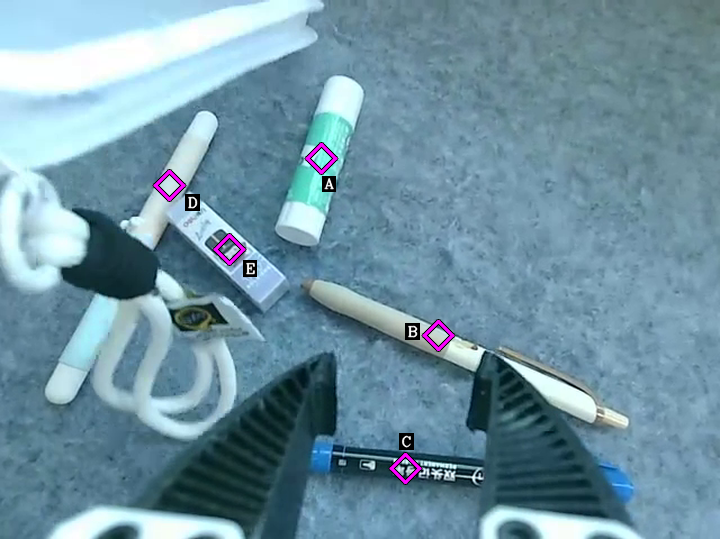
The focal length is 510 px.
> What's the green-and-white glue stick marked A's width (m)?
0.020 m, roughly.
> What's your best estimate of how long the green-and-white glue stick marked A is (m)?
Best guess, 0.085 m.
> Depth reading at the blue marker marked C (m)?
Maybe 0.193 m.
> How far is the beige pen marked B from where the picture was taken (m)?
The beige pen marked B sits about 0.211 m away.
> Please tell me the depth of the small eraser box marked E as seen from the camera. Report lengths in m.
0.215 m, roughly.
